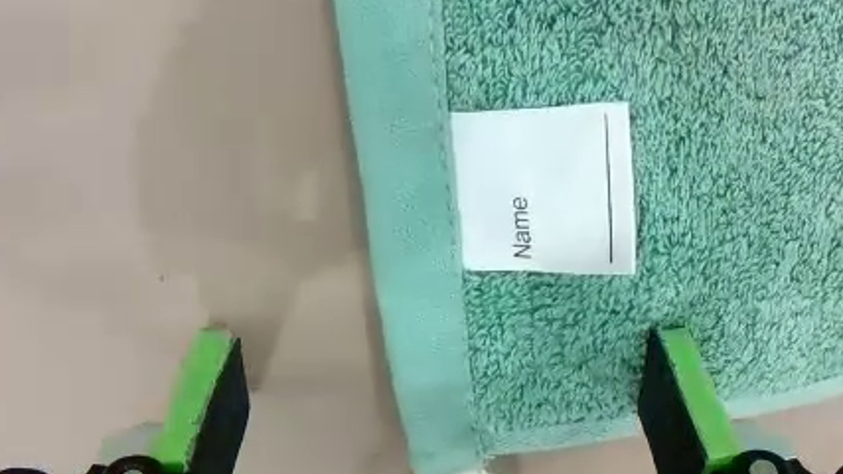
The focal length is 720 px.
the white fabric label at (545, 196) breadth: 1.3 inches
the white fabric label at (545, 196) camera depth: 5.2 inches
